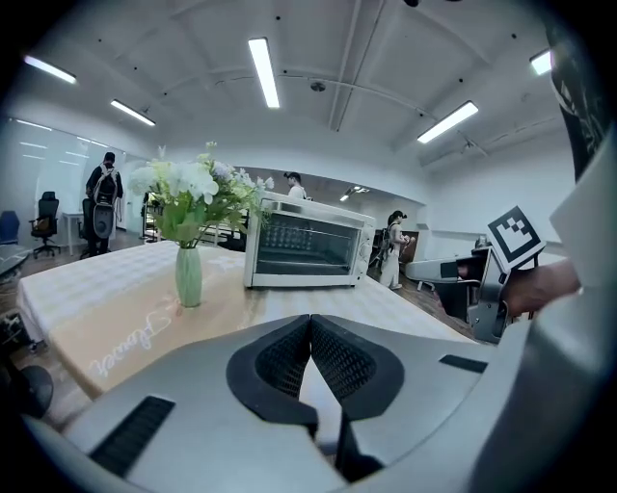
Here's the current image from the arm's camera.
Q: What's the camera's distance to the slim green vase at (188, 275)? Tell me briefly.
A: Somewhere near 0.23 meters.
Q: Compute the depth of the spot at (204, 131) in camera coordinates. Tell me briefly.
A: I'd estimate 2.81 meters.
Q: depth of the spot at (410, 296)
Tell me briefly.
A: Somewhere near 2.70 meters.
